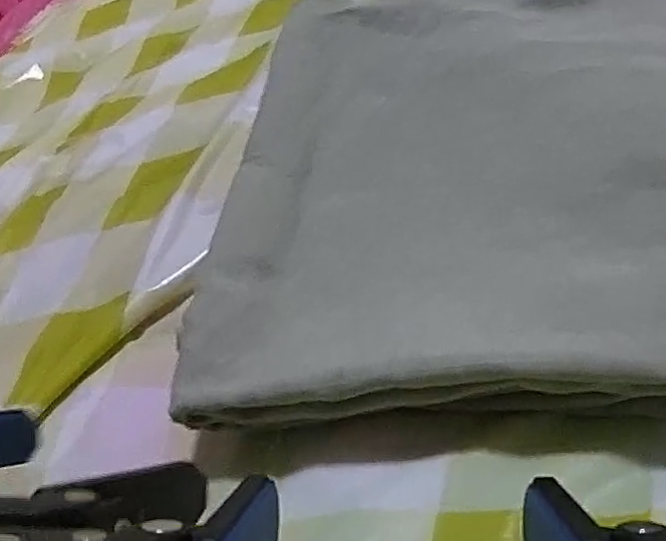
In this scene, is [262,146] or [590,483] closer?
[590,483]

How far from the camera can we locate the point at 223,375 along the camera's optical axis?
0.227 metres

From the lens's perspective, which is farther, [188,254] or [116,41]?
[116,41]

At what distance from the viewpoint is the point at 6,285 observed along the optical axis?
15.11 inches

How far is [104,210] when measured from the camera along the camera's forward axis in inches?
15.45

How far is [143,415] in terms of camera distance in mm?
273

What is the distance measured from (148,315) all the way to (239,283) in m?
0.079

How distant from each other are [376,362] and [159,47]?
18.08 inches

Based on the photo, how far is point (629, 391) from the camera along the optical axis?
180 mm

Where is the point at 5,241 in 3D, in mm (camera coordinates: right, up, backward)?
(-197, 19, -421)

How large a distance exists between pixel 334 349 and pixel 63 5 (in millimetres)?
818

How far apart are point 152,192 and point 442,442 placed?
9.17 inches

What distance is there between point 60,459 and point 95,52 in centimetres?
47.4

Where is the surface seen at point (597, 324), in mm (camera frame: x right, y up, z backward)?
(71, -14, -193)

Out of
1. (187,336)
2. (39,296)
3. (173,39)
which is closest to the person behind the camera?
(187,336)

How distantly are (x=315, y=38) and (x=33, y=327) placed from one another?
18.8 cm

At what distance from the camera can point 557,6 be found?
1.008ft

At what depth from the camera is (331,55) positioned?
309 mm

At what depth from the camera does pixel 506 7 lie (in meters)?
0.314

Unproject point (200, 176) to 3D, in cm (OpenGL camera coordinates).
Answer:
(-6.5, 4.6, -36.1)

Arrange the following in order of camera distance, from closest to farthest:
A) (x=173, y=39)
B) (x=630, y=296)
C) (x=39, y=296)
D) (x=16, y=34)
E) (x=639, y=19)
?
(x=630, y=296) → (x=639, y=19) → (x=39, y=296) → (x=173, y=39) → (x=16, y=34)

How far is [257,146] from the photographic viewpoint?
11.40 inches

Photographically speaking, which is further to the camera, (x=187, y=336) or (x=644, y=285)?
(x=187, y=336)
